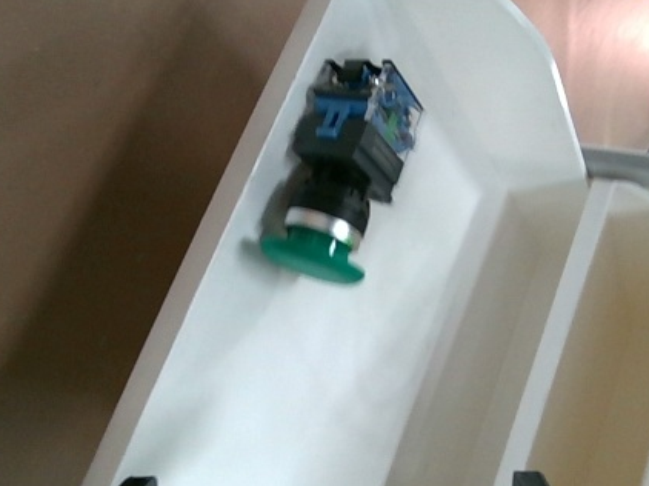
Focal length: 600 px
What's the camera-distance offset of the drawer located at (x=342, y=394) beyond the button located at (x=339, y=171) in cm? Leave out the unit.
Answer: 7.1
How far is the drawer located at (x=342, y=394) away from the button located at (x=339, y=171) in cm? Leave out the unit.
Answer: 12.2
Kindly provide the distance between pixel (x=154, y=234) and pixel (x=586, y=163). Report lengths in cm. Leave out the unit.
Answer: 23.8
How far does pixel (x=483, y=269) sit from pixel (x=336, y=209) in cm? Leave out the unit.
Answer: 16.7
